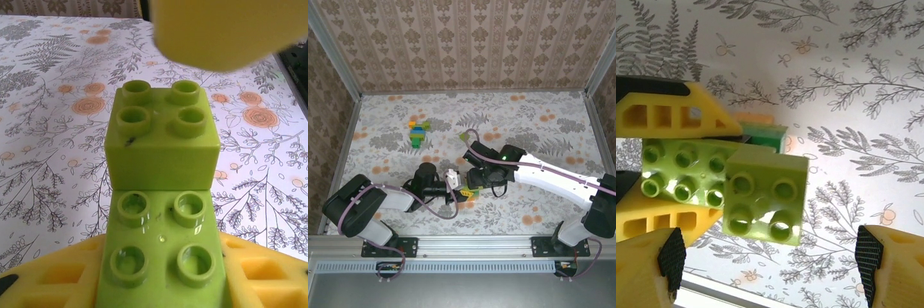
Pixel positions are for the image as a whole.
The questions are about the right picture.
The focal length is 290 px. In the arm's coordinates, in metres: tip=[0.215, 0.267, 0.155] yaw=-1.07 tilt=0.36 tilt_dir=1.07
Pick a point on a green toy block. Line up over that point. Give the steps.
Green toy block: pixel (750, 188)
Spot straight below the gripper: (778, 217)
Error right in the picture: about -0.010 m
Error up in the picture: about 0.011 m
Picture right, in the arm's axes = (cos(yaw), sin(yaw)) = (cos(-1.07), sin(-1.07)) = (0.480, -0.877)
Picture up, in the arm's axes = (-sin(yaw), cos(yaw)) = (0.877, 0.480)
Move = error right * picture right + error up * picture up = -0.010 * (0.480, -0.877) + 0.011 * (0.877, 0.480) = (0.005, 0.014) m
Goal = tip + move = (0.215, 0.267) + (0.005, 0.014) = (0.220, 0.281) m
Length of the move = sqrt(0.005^2 + 0.014^2) = 0.015 m
Already lined up (within 0.02 m)? 0.015 < 0.02, so yes
